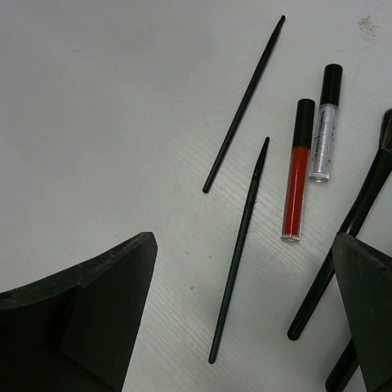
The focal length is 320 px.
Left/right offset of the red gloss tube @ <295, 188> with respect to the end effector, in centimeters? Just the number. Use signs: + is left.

-3.6

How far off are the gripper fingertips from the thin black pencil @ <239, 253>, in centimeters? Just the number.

7.5

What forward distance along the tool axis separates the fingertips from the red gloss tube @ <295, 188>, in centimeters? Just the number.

6.7

